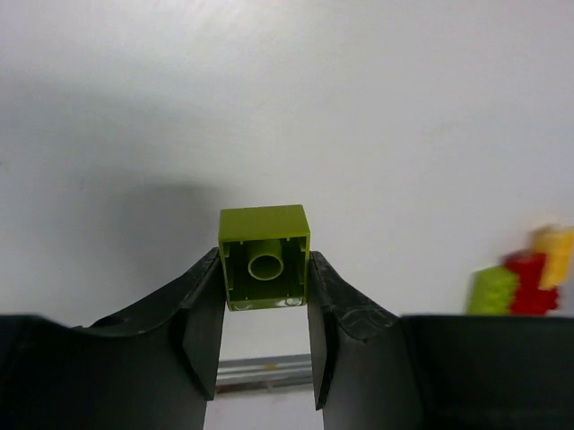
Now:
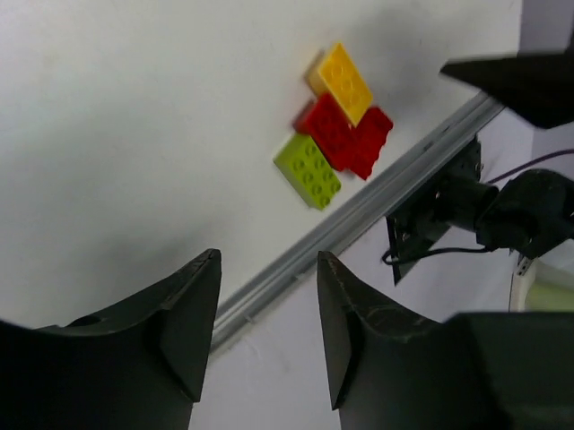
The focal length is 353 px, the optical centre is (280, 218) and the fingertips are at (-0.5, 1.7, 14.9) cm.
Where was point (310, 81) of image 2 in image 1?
[534, 239]
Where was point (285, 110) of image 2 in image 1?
[499, 247]
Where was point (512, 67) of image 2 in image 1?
out of view
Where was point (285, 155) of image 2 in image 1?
[482, 276]
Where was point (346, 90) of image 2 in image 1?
[562, 263]
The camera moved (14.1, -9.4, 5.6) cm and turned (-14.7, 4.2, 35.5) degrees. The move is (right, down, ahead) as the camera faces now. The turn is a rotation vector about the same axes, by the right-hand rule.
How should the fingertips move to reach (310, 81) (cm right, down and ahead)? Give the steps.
Match in image 1: (534, 239)
Lens distortion: small
Corrected for the turn = (534, 239) rotated by (14.7, -4.2, -35.5) degrees = (452, 5)
Shift in x = 452 - 310 = 142 px
Pixels from centre = 452 - 280 = 172 px
Depth = (focal length * move right - pixels from centre * move ahead) / shift = (353 * 14.1 - 172 * 5.6) / 142 = (4977.3 - 963.2) / 142 = 4014.1 / 142 = 28.3 cm
Right of the camera = (x - centre x) * depth / focal length = (310 - 280) * 28.3 / 353 = 2.4 cm
Down from the camera = (y - centre y) * depth / focal length = (81 - 218) * 28.3 / 353 = -11.0 cm
From the fingertips = (right, down, depth) - fingertips = (2.4, -11.0, 28.3) - (-0.5, 1.7, 14.9) = (2.9, -12.7, 13.4) cm
Would closing now pinch that exact spot? no
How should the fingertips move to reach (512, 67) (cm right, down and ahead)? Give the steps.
Match in image 1: out of view, so can't triangulate
Estimated depth ≈ 19.7 cm
Right of the camera ≈ 13.2 cm
Down from the camera ≈ -8.5 cm
From the fingertips = (right, down, depth) - fingertips = (13.2, -8.5, 19.7) - (-0.5, 1.7, 14.9) = (13.7, -10.2, 4.8) cm
Would closing now pinch that exact spot? no
